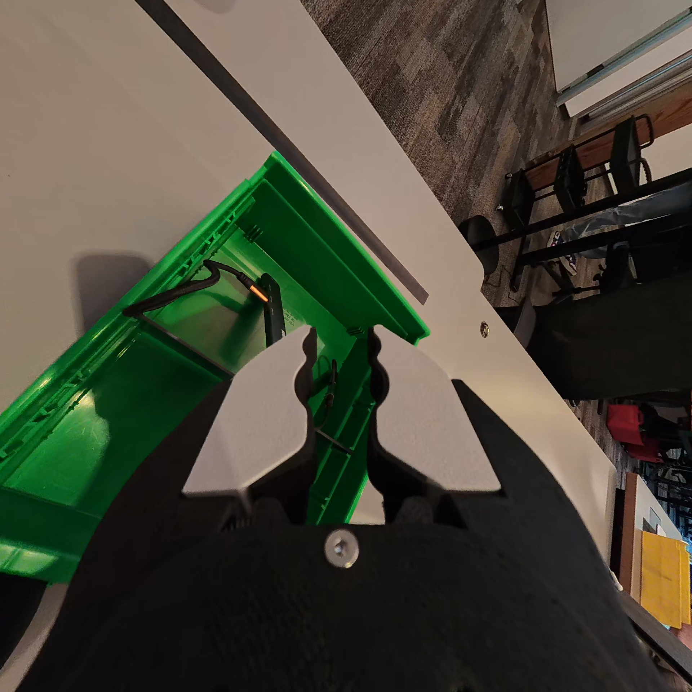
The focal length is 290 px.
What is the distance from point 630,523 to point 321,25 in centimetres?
237.4

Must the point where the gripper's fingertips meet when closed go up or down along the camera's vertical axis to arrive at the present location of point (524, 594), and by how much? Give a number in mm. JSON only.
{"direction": "down", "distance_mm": 45}

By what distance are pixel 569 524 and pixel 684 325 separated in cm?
124.9

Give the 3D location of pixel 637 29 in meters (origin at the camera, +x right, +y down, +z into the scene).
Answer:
(2.461, -2.671, 2.452)

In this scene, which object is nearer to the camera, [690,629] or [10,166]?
[10,166]

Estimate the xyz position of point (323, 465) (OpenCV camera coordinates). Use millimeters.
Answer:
(-21, 114, 278)

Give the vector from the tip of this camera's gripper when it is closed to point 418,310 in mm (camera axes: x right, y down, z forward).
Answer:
(114, -49, 306)

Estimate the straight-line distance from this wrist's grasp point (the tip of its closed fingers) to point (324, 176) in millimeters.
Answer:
290

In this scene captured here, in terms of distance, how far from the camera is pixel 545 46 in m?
2.811

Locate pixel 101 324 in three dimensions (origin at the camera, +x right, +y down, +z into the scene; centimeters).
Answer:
(-12.1, -1.1, 14.4)

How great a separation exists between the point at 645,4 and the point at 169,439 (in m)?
4.433

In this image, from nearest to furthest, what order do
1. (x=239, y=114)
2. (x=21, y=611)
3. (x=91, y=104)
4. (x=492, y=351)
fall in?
(x=21, y=611) → (x=91, y=104) → (x=239, y=114) → (x=492, y=351)

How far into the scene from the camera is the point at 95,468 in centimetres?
21.8

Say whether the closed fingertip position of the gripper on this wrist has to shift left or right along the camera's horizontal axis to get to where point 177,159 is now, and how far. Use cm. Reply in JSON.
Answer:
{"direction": "left", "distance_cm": 14.9}

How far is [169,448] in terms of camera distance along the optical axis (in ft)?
0.239

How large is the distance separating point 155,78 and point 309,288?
0.220 m

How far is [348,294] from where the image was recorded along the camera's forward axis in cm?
30.3

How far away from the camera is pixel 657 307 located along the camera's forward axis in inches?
33.64

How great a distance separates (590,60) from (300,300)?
421.3 cm

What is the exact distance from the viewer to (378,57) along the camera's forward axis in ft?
4.721

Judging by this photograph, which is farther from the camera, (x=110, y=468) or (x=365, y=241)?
(x=365, y=241)

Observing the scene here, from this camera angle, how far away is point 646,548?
1123mm

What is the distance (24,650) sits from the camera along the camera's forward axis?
0.635 ft

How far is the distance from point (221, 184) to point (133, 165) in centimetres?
6.9

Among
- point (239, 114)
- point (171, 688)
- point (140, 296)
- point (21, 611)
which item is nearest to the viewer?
point (171, 688)

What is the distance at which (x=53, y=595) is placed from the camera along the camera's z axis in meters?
0.203

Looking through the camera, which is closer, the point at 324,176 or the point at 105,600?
the point at 105,600
